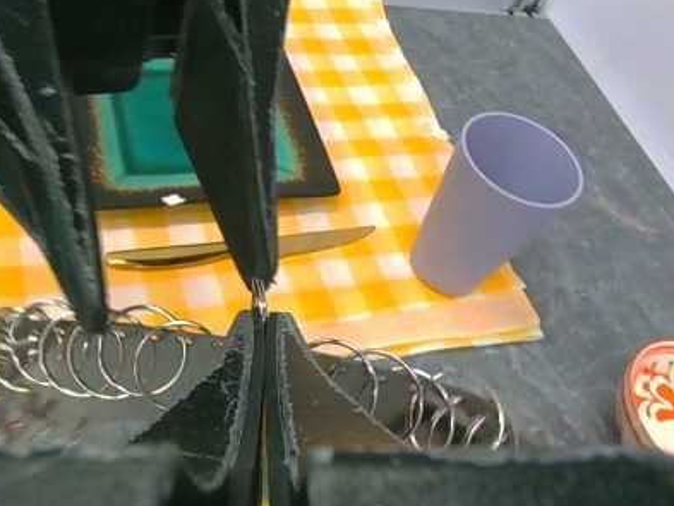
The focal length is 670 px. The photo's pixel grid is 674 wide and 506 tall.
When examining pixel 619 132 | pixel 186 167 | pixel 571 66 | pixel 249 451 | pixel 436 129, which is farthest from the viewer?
pixel 571 66

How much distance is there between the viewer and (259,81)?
0.157 metres

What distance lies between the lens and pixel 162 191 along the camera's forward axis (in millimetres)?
491

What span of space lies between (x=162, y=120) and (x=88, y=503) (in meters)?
0.542

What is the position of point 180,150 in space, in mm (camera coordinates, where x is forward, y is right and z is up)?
(532, -126, 83)

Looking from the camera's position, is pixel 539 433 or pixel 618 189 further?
pixel 618 189

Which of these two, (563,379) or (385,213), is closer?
(563,379)

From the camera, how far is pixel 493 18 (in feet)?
2.729

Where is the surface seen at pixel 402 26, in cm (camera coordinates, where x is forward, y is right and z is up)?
(76.0, 7.3, 25.6)

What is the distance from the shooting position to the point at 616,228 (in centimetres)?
65.1

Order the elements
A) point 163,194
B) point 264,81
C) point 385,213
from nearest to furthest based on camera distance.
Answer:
point 264,81
point 163,194
point 385,213

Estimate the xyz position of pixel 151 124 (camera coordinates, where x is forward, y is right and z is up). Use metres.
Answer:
(0.538, -0.152, 0.106)

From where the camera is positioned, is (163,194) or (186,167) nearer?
(163,194)

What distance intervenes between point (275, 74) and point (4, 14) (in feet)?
0.203

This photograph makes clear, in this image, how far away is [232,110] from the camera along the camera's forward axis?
0.162m

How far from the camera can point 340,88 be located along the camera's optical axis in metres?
0.652

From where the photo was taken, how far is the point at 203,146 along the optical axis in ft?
0.593

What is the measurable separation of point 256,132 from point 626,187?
24.44 inches

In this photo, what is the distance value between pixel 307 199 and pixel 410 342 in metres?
0.145

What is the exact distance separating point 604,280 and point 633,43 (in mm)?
334

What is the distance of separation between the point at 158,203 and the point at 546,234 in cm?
34.5

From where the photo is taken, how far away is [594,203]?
2.181 ft

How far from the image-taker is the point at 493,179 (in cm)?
51.3
